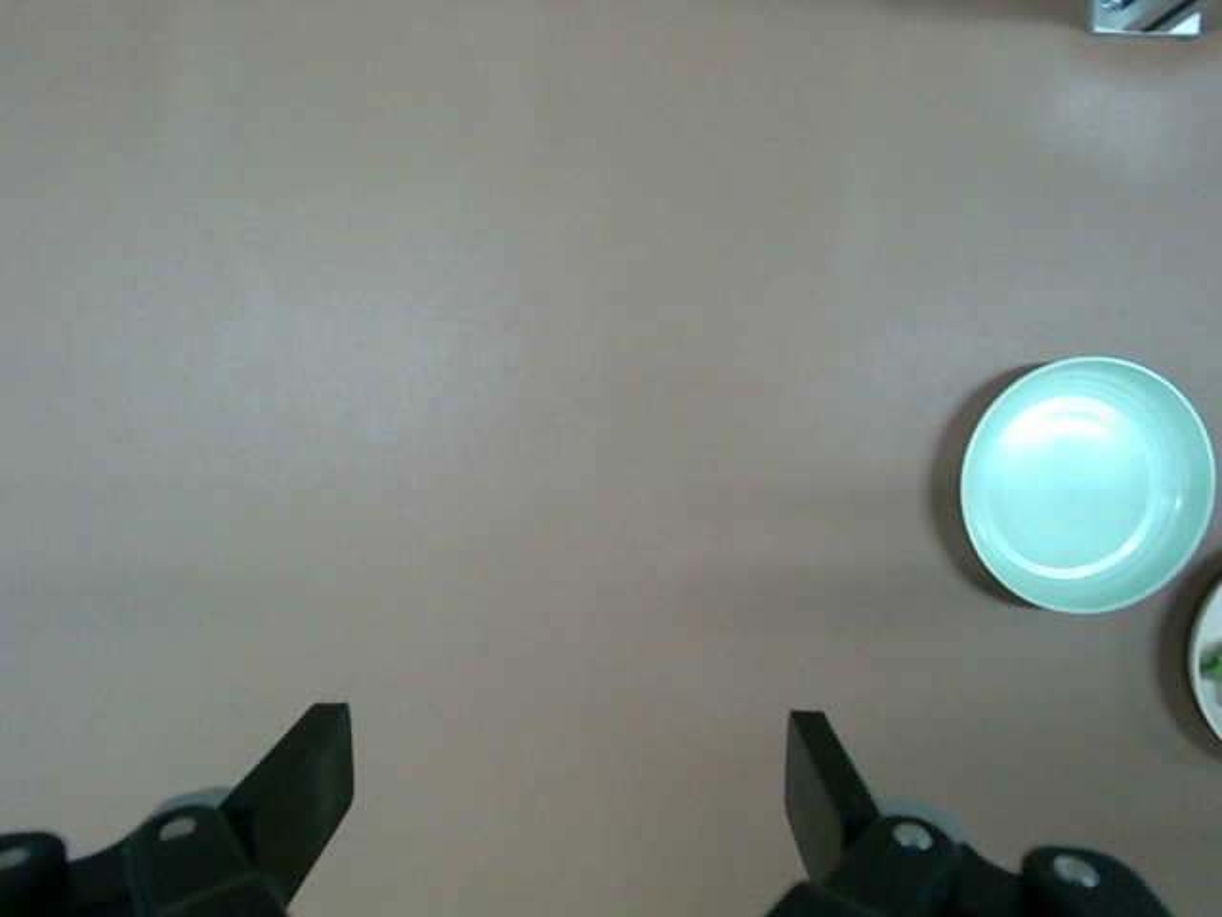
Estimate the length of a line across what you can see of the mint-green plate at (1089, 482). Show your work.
Real size ~ 19.9 cm
Edges: (1088, 358), (1088, 612)
Size in pixels = 612 - 358 = 254 px
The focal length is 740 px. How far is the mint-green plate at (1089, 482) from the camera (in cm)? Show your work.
Distance = focal length * real size / size in pixels = 740 * 19.9 / 254 = 58.0 cm
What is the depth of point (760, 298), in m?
0.579
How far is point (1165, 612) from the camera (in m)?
0.600
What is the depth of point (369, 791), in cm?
59.7
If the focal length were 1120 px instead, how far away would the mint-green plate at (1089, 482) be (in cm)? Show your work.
Distance = focal length * real size / size in pixels = 1120 * 19.9 / 254 = 87.7 cm
